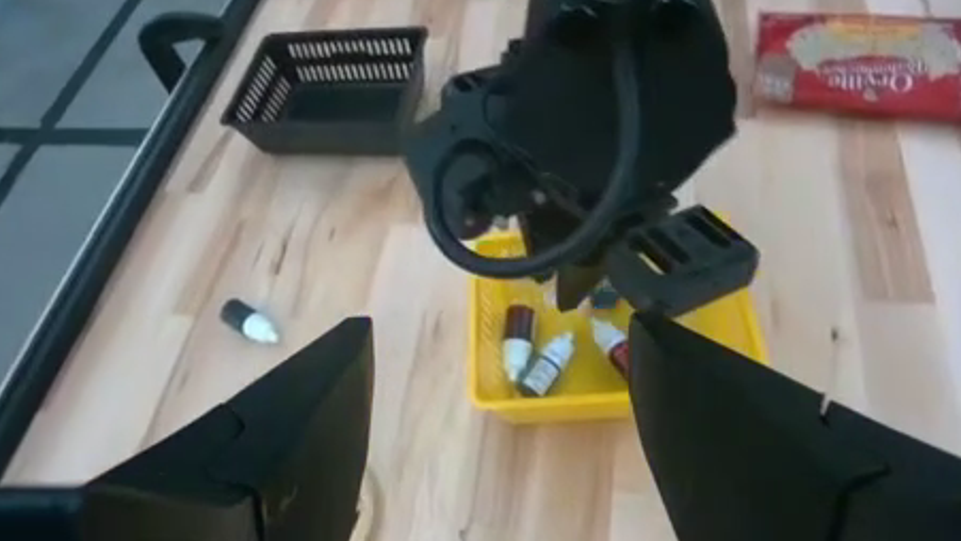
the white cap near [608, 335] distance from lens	42.3 centimetres
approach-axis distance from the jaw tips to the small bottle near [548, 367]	26.3 centimetres
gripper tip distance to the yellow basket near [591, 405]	27.7 centimetres
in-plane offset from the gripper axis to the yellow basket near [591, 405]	Right by 6.7 centimetres, then down by 16.2 centimetres
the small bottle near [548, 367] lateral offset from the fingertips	Right by 5.1 centimetres
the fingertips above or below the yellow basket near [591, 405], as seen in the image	Above
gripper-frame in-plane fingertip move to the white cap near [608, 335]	Right by 8.9 centimetres, then down by 15.5 centimetres
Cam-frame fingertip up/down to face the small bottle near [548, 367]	Down
